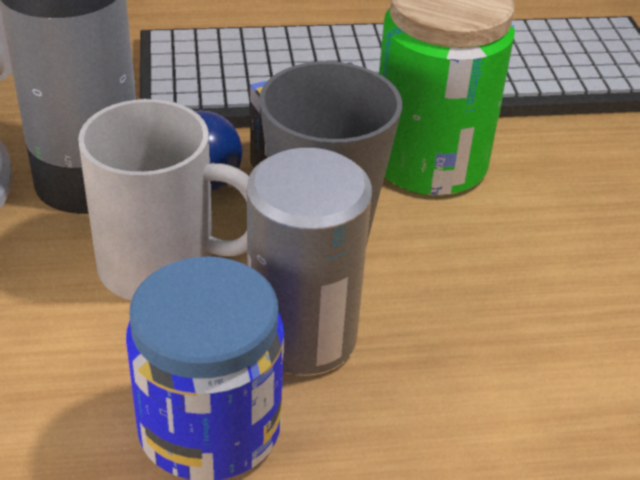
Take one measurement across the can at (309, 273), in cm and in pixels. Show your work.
Real span ≈ 13.2 cm
Endpoints: (309, 148), (309, 374)
Apparent span = 374 - 148 = 226 px
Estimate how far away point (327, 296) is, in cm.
54.4
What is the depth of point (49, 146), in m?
0.65
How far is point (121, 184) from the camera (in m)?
0.57
